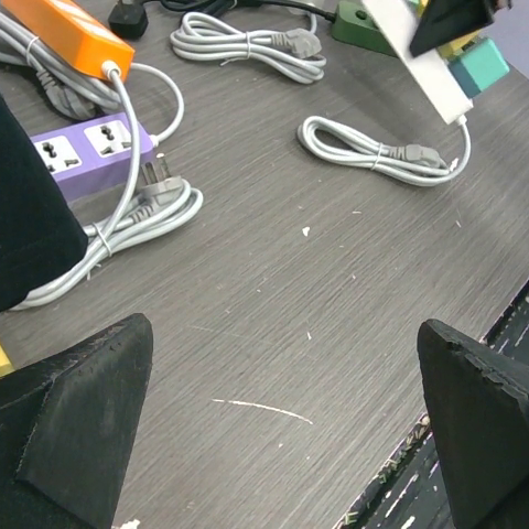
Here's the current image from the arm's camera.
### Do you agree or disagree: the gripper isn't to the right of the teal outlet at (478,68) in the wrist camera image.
Agree.

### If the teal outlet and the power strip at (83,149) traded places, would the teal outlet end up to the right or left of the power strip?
Left.

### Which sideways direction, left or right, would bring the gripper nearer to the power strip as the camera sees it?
Left.

